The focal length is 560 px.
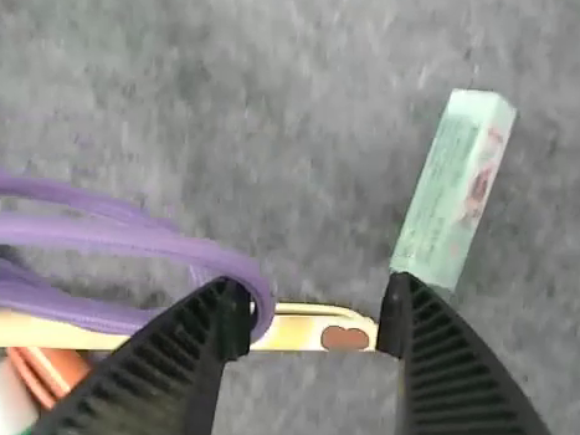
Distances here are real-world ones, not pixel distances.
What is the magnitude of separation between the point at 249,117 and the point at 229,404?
9.3 centimetres

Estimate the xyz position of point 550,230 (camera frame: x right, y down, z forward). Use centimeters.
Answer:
(8.7, 0.4, 18.5)

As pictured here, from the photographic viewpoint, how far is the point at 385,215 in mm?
184

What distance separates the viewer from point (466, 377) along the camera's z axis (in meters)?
0.10

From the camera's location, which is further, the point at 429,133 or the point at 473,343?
the point at 429,133

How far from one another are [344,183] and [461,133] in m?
0.04

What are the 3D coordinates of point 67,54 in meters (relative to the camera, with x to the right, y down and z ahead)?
(-0.071, -0.053, 0.181)

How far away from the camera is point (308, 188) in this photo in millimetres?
183

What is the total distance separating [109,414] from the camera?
0.09 m

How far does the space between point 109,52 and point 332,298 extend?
0.353 feet

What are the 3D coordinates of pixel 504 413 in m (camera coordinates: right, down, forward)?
(0.034, 0.031, 0.088)

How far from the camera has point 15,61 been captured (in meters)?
0.18

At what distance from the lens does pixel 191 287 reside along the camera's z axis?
0.600 feet

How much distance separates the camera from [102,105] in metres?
0.18

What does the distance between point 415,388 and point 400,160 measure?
0.10 meters

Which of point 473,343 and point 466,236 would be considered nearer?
point 473,343

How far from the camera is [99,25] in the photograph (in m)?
0.18

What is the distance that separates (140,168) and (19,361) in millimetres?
69

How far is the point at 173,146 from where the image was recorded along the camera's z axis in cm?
18.2

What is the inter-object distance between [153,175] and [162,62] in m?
0.04

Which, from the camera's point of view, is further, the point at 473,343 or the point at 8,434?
the point at 8,434
